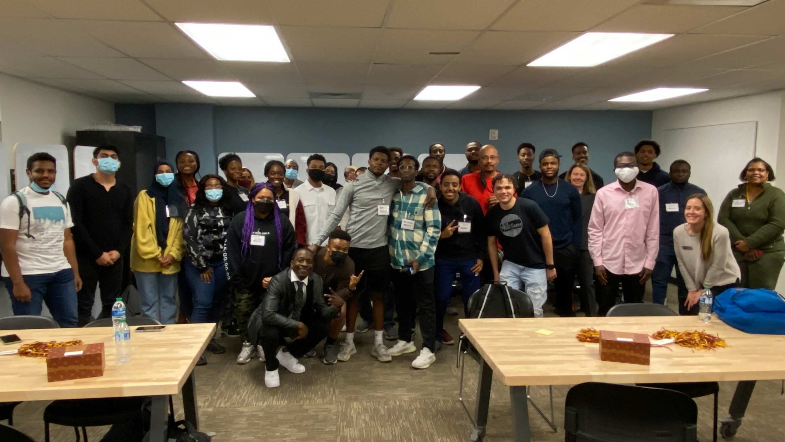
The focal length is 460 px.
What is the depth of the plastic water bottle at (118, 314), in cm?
211.3
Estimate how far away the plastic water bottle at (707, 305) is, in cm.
251.6
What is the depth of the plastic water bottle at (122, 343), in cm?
202.5
